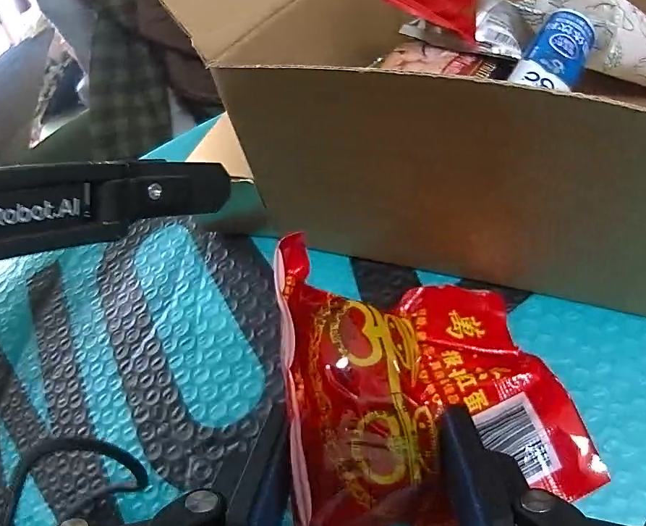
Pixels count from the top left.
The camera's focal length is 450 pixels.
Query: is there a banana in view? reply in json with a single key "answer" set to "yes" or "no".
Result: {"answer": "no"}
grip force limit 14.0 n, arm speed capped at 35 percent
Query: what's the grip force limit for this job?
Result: 14.0 n
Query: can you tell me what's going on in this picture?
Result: a gripper is at a shiny red packet with yellow writing on a teal and black textured surface, with an open cardboard box of packaged items behind it.
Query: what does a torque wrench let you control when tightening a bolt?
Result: how much torque is applied
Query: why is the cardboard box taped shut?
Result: it isn't taped shut, the box is open and you can see packages inside.
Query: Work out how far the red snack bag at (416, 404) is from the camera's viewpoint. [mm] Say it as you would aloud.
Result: one hundred eight millimetres
